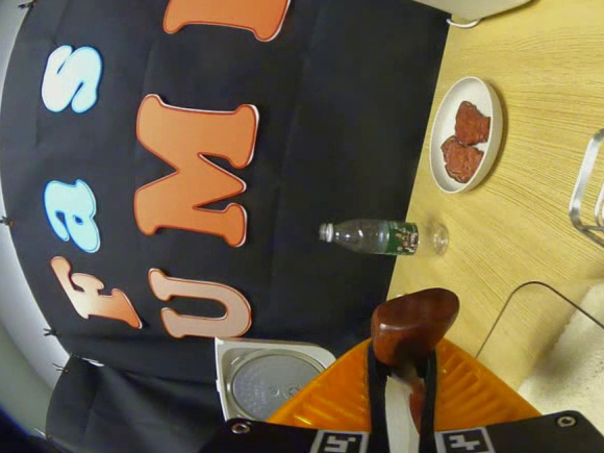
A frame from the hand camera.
Okay, how far behind the spot at x=480, y=304 does the spot at x=362, y=101 sit (mm)?
Answer: 232
Farther one, the spot at x=475, y=294 or the spot at x=341, y=374?
Answer: spot at x=475, y=294
How far is the spot at x=327, y=186 from me, looking through this camera (mm)?
Answer: 776
Work out how far the spot at x=316, y=234 is from the camera's viewpoint. (in mm)
Answer: 831
How much distance separates the camera from the spot at x=386, y=225 (mm)?
Answer: 539
Distance, the spot at x=341, y=374 to the spot at x=327, y=186 (mm)?
Answer: 686
What is the true 3D distance from the spot at x=480, y=304 to the spot at x=475, y=294 (mm)?
Answer: 25
